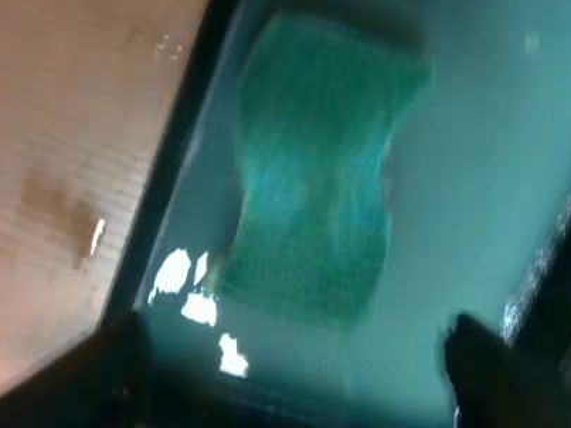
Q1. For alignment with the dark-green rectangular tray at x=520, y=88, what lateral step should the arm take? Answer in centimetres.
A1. Right: 9.8 centimetres.

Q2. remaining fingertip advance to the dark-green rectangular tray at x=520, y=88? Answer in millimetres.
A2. 125 millimetres.

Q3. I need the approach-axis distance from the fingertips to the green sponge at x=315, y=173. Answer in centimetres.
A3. 9.3 centimetres.

